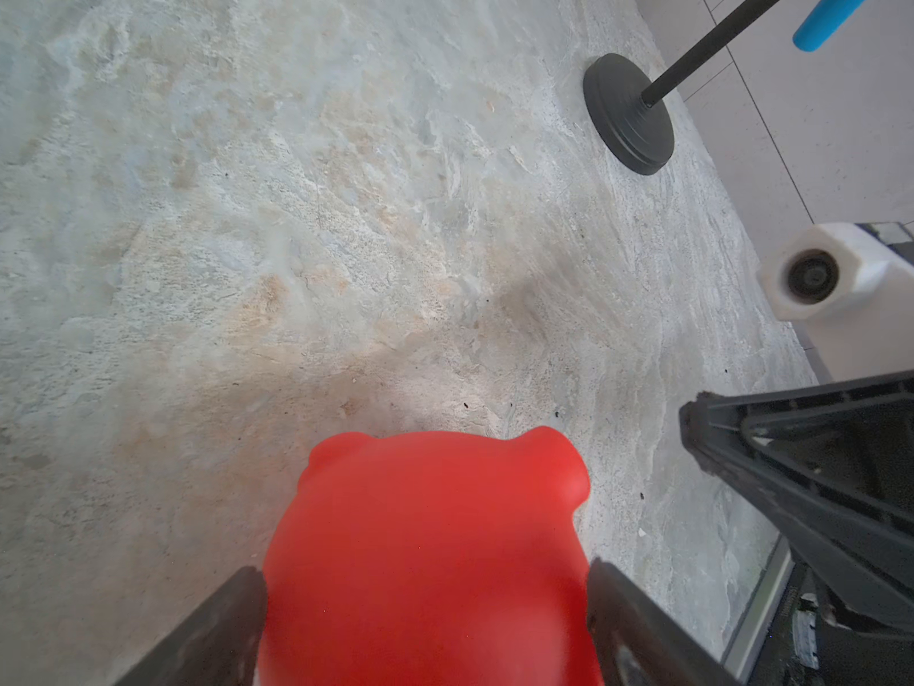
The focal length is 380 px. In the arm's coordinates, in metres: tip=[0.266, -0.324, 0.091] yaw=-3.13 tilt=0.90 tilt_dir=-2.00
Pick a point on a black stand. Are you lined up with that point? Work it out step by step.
Black stand: pixel (626, 108)
Going straight down, the gripper lands at: (427, 574)
Error right in the image ≈ 0.243 m
Error up in the image ≈ 0.336 m
Image right, in the arm's axes = (cos(yaw), sin(yaw)) = (cos(-3.13), sin(-3.13)) = (-1.000, -0.012)
Image up, in the arm's axes = (-sin(yaw), cos(yaw)) = (0.012, -1.000)
Move = error right · image right + error up · image up = 0.243 · (-1.000, -0.012) + 0.336 · (0.012, -1.000) = (-0.239, -0.339) m
Target = tip + move = (0.266, -0.324) + (-0.239, -0.339) = (0.027, -0.663) m
Length of the move = √((-0.239)² + (-0.339)²) = 0.415 m
Lined up (within 0.02 m)? 0.415 ≥ 0.02, so no
